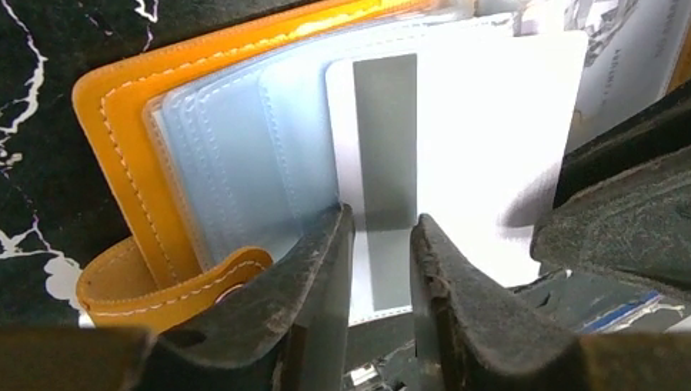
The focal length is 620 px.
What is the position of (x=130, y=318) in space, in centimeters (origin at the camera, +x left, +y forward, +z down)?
(4.0, 12.1, 2.3)

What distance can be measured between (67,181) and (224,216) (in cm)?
3.0

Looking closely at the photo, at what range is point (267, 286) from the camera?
3.84 inches

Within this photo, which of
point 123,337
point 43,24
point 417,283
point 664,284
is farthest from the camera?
point 664,284

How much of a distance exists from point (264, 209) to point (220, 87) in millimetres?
32

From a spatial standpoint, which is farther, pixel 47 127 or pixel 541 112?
pixel 541 112

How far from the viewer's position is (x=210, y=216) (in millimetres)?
128

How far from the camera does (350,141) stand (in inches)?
5.22

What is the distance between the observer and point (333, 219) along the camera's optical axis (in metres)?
0.135

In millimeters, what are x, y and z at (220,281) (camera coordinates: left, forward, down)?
(24, 124, 17)

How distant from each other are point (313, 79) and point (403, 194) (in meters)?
0.041

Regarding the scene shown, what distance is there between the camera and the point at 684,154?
130mm

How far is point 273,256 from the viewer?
143mm

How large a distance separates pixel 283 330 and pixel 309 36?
0.058 m

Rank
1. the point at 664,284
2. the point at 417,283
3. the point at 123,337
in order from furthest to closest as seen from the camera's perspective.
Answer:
the point at 664,284
the point at 417,283
the point at 123,337

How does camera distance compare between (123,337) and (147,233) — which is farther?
(147,233)

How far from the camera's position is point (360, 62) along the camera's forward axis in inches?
4.72

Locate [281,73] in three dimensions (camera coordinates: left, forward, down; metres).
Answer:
(0.012, 0.115, -0.023)

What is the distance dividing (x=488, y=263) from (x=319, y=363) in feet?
0.271

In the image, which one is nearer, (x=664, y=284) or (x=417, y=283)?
(x=417, y=283)

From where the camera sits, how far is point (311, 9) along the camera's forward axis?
0.112 metres

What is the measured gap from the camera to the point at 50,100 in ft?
0.345

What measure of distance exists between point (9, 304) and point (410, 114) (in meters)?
0.091
